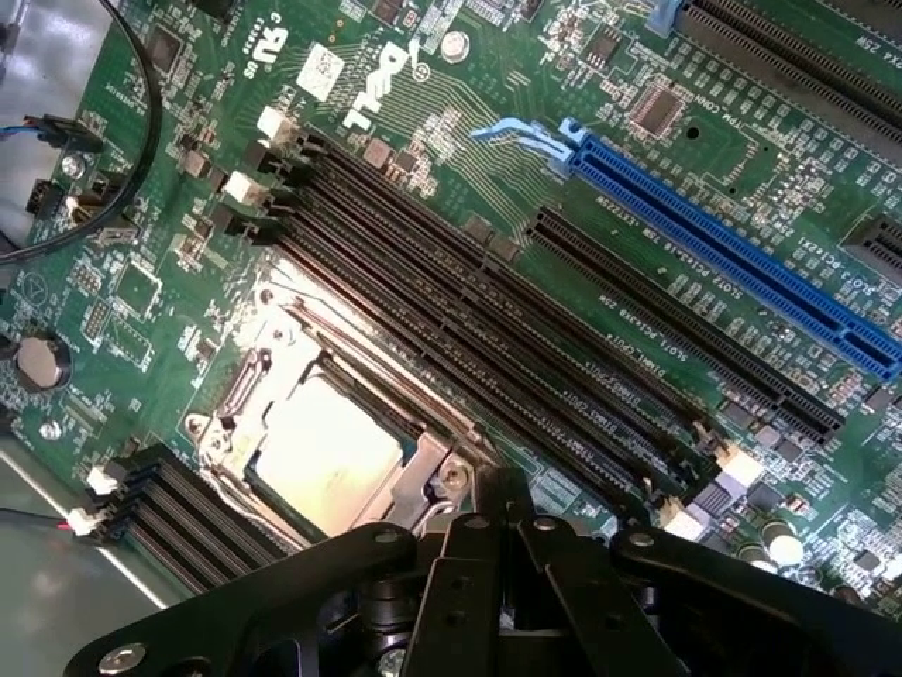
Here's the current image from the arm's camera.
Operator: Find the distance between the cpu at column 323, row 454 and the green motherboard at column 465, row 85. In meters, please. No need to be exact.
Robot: 0.12 m.
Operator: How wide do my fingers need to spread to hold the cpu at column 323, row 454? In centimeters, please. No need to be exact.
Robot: 4 cm.
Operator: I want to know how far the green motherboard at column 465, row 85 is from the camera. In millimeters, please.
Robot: 151 mm.
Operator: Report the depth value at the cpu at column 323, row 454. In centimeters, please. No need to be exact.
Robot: 17 cm.
